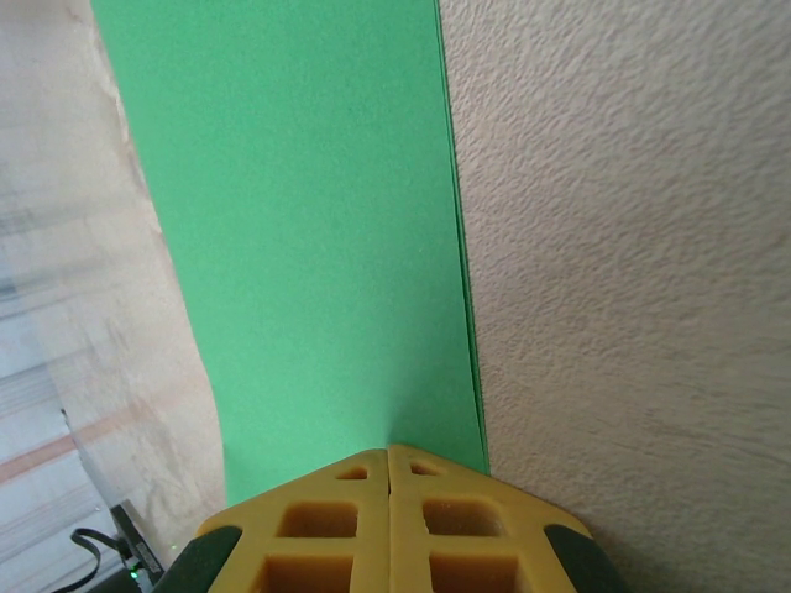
Lining my fingers up with the thin bright green paper sheet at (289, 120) takes a sideways move of 2 cm to the left.
In end-effector coordinates, the vertical delta from the gripper's pointing axis to the thin bright green paper sheet is 6 cm up.
By my estimate, the thin bright green paper sheet is 8 cm from the camera.
